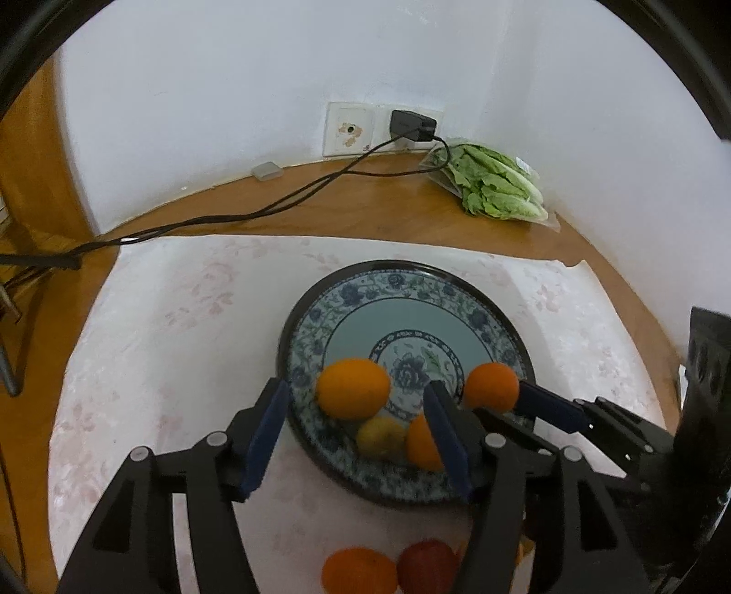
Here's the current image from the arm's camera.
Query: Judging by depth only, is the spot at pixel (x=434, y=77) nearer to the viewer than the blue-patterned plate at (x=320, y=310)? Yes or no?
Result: no
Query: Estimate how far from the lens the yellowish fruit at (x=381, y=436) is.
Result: In camera coordinates, the yellowish fruit at (x=381, y=436) has a depth of 12.7 centimeters.
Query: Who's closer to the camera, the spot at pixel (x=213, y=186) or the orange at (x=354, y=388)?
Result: In this photo, of the spot at pixel (x=213, y=186) and the orange at (x=354, y=388), the one closer to the camera is the orange at (x=354, y=388).
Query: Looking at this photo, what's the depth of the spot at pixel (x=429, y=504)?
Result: The distance from the camera to the spot at pixel (x=429, y=504) is 11.3 centimeters.
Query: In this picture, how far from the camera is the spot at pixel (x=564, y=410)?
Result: Relative to the camera, the spot at pixel (x=564, y=410) sits at a depth of 12.6 centimeters.
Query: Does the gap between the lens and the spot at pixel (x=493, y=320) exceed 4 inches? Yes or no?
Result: yes
